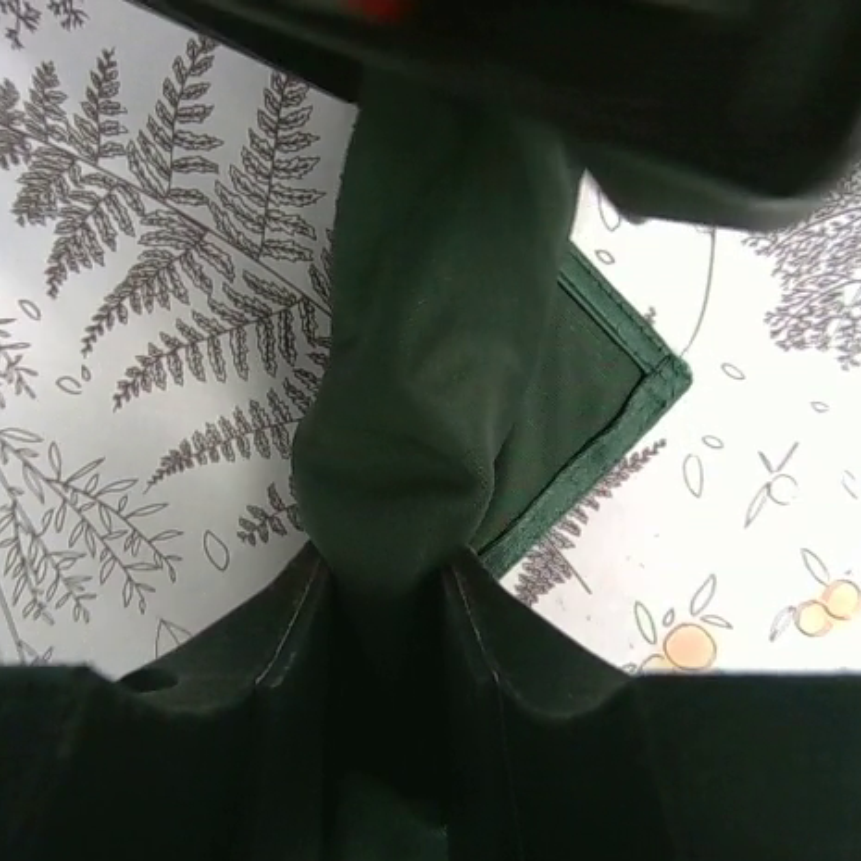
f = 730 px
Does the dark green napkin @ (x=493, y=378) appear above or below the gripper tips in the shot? above
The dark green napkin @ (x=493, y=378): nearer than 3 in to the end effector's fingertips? yes
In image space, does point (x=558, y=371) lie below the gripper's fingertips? no
